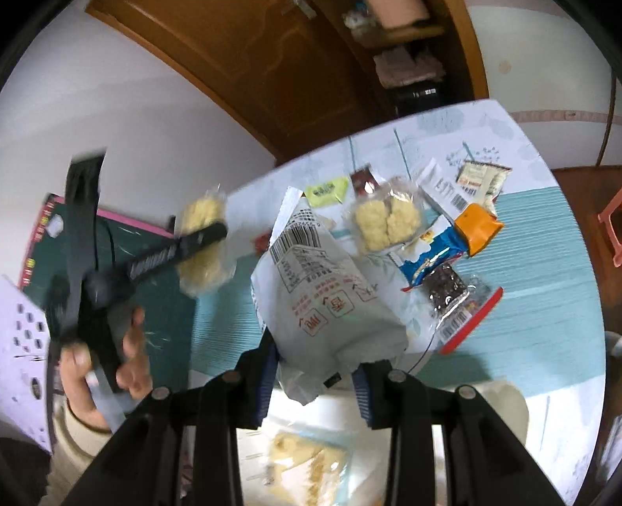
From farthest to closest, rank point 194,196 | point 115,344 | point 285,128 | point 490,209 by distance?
point 285,128 > point 194,196 > point 490,209 > point 115,344

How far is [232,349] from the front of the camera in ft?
1.231

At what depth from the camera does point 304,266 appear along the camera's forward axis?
0.354 ft

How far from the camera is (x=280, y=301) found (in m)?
0.108

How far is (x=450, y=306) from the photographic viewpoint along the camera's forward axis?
0.717ft

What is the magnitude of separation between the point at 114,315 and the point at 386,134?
1.489ft

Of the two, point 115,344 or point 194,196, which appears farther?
point 194,196

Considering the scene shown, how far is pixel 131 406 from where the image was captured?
130mm

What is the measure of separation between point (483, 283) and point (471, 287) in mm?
15

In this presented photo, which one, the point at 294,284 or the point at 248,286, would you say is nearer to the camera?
the point at 294,284

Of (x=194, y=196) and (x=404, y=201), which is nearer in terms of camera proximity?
(x=404, y=201)

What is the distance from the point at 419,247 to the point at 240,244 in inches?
13.56

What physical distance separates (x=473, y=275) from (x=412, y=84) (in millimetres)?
922

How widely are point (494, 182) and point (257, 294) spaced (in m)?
0.306

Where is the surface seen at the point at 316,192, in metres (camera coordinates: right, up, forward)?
(0.010, 0.098, 0.386)

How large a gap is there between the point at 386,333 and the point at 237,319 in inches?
14.06

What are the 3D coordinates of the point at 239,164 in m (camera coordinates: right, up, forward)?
(-0.442, 0.554, 1.377)

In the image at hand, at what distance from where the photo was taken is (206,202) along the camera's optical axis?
234 mm

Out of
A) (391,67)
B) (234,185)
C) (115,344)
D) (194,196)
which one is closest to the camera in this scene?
(115,344)

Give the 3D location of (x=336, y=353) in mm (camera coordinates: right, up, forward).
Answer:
(10, -41, 92)

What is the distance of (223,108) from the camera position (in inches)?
50.58

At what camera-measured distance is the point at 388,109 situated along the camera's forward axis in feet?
4.042

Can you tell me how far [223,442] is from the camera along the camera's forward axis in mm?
45
